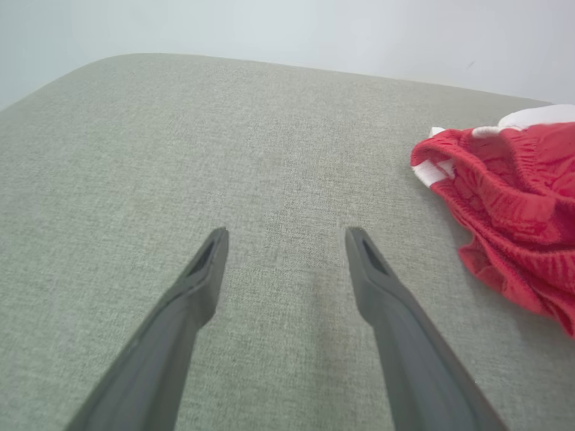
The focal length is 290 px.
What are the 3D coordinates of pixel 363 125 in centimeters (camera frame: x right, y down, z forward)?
(6.7, -7.9, 25.7)

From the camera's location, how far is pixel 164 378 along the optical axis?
0.062 meters

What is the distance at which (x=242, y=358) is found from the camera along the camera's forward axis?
0.422 feet

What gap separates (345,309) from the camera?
0.475 feet

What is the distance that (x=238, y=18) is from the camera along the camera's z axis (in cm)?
51.1

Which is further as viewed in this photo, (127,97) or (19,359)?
(127,97)

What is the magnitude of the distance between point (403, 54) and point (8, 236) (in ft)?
1.957

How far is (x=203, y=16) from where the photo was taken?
512 millimetres

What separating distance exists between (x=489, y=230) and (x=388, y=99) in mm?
200

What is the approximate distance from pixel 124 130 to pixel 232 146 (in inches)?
3.70

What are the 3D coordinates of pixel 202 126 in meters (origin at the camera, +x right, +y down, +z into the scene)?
(-0.071, -0.075, 0.245)

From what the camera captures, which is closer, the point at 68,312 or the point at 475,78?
the point at 68,312

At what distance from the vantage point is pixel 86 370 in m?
0.122

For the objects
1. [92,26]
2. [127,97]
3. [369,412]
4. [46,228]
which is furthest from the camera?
[92,26]

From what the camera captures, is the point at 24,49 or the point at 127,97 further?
the point at 24,49

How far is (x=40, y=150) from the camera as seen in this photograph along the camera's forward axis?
0.218 metres

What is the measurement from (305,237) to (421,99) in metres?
0.239

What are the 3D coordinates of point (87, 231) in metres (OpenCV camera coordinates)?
(-0.118, 0.009, 0.167)

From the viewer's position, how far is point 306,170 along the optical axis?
0.686 ft

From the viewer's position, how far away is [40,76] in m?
0.590

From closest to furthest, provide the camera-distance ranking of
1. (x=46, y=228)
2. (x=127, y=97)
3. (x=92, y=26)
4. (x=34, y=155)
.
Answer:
(x=46, y=228) < (x=34, y=155) < (x=127, y=97) < (x=92, y=26)

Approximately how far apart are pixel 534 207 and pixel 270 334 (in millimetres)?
141

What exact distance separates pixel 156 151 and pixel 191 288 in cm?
16.9
